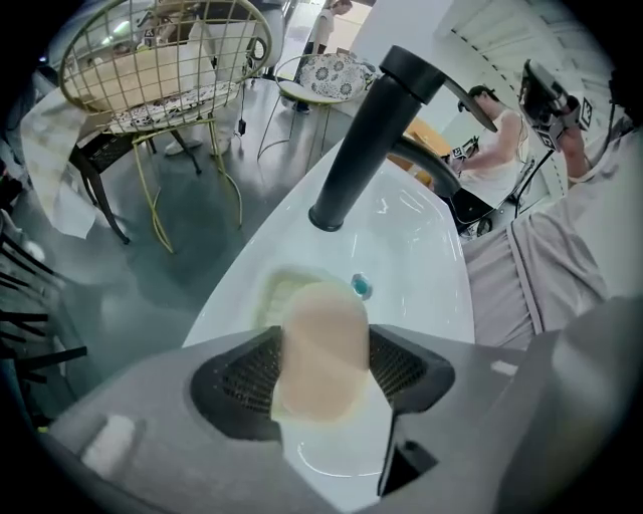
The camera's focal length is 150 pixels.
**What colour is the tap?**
Black

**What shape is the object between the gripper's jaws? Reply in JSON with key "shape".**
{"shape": "rounded oblong"}

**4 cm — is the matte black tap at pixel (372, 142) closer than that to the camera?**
No.

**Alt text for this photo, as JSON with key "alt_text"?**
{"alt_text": "Wrist or gripper camera view of a pale rounded object held over a white basin with a black tap, with wire chairs and people in the background"}

